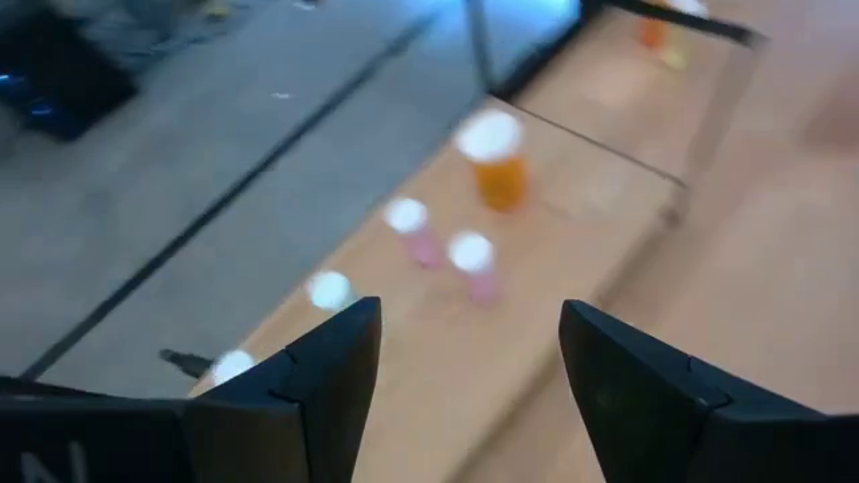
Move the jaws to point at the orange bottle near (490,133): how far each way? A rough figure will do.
3 cm right / 2 cm up
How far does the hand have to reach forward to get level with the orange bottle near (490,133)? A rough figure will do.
Approx. 23 cm
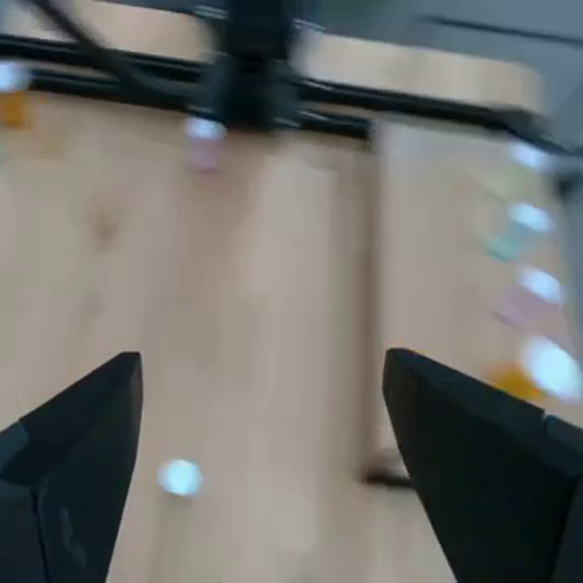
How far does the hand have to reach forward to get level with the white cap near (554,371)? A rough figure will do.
Approx. 26 cm
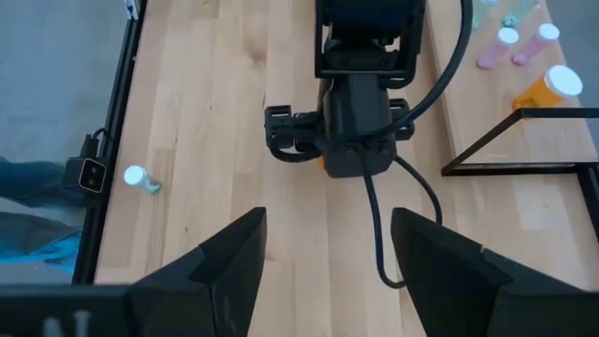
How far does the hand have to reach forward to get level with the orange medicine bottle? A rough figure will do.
Approx. 29 cm
